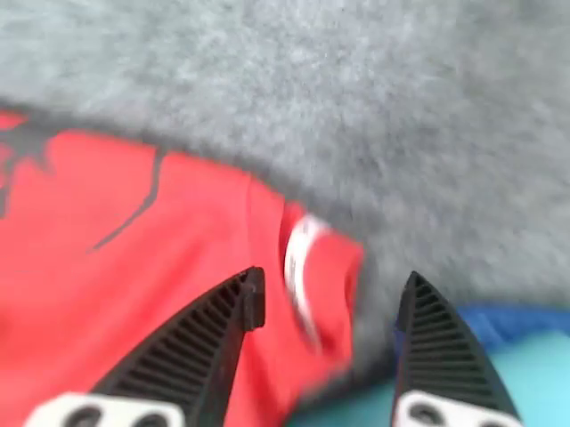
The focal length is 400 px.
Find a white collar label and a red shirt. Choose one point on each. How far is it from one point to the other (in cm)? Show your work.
White collar label: pixel (300, 276), depth: about 17.8 cm
Red shirt: pixel (107, 231), depth: about 16.9 cm
Gap across the image: about 8.4 cm
Depth gap = 17.8 - 16.9 = 0.9 cm
Total distance = sqrt(gap across the image^2 + depth gap^2) = sqrt(8.4^2 + 0.9^2) = 8.4 cm
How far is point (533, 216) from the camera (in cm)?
18.9
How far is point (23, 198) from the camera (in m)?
0.170
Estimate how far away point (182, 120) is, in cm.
16.7
